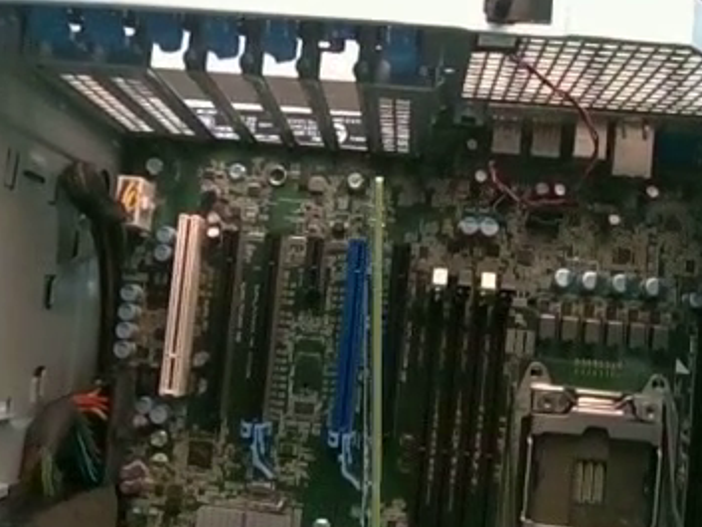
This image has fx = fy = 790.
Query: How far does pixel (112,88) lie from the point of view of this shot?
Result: 31.1 cm
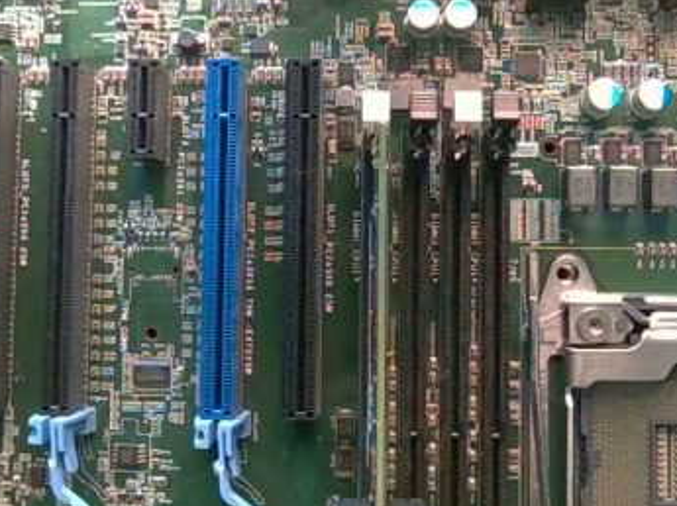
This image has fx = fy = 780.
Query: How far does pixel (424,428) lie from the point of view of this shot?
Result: 19.7 cm
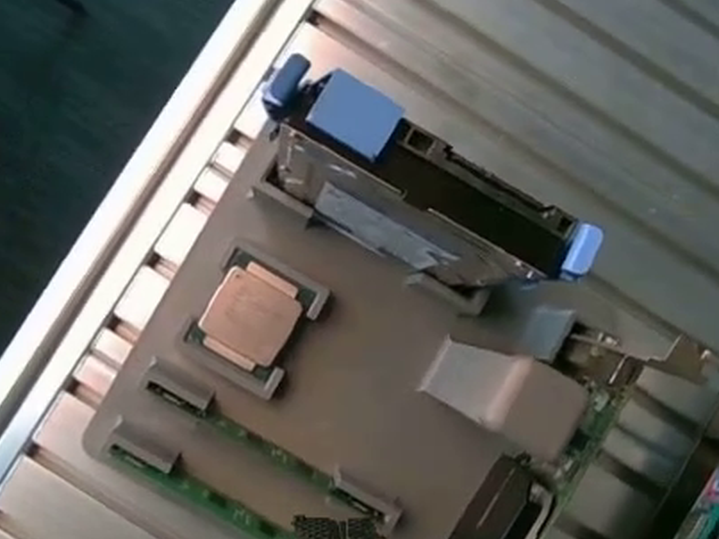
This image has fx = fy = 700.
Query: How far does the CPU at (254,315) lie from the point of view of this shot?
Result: 35.6 cm
